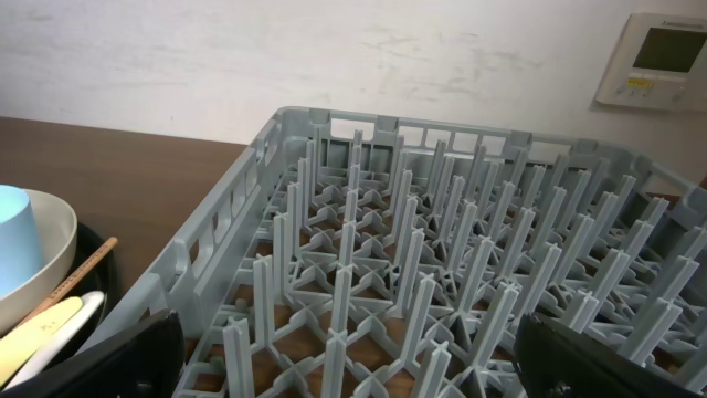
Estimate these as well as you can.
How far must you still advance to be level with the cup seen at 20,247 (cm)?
15.1 cm
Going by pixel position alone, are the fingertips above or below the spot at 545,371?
above
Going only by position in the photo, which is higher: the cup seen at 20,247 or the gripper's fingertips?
the cup seen at 20,247
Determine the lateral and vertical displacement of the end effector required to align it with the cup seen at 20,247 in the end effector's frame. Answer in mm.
left 246 mm, down 72 mm
